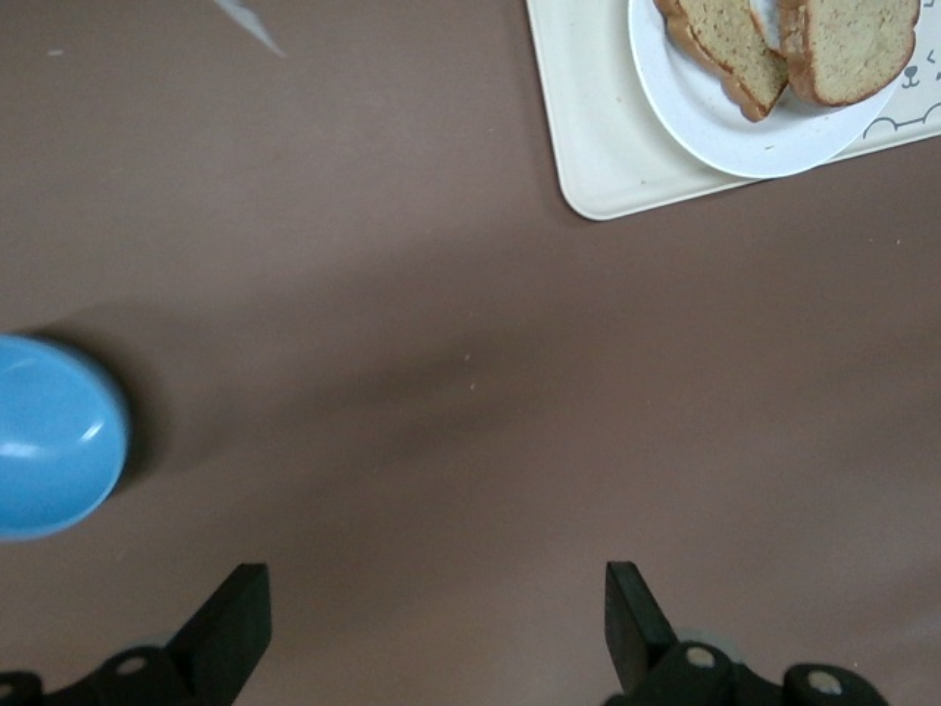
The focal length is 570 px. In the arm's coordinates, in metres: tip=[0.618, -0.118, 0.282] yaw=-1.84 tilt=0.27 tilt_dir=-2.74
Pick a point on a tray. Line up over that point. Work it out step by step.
Tray: pixel (622, 165)
Where the gripper would land: (397, 334)
Error right in the image ≈ 0.177 m
Error up in the image ≈ 0.119 m
Image right, in the arm's axes = (cos(yaw), sin(yaw)) = (cos(-1.84), sin(-1.84)) = (-0.266, -0.964)
Image up, in the arm's axes = (-sin(yaw), cos(yaw)) = (0.964, -0.266)
Move = error right × image right + error up × image up = 0.177 × (-0.266, -0.964) + 0.119 × (0.964, -0.266) = (0.068, -0.202) m
Goal = tip + move = (0.618, -0.118) + (0.068, -0.202) = (0.686, -0.320) m
Distance to move = √(0.068² + (-0.202)²) = 0.213 m
Already lined up (within 0.02 m)? 0.213 ≥ 0.02, so no
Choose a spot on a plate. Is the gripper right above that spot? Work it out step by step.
Plate: pixel (802, 136)
Where the gripper would land: (397, 334)
Error right in the image ≈ 0.318 m
Error up in the image ≈ 0.140 m
Image right, in the arm's axes = (cos(yaw), sin(yaw)) = (cos(-1.84), sin(-1.84)) = (-0.266, -0.964)
Image up, in the arm's axes = (-sin(yaw), cos(yaw)) = (0.964, -0.266)
Move = error right × image right + error up × image up = 0.318 × (-0.266, -0.964) + 0.140 × (0.964, -0.266) = (0.050, -0.344) m
Goal = tip + move = (0.618, -0.118) + (0.050, -0.344) = (0.668, -0.462) m
Distance to move = √(0.050² + (-0.344)²) = 0.348 m
Lined up (within 0.02 m)? 0.348 ≥ 0.02, so no
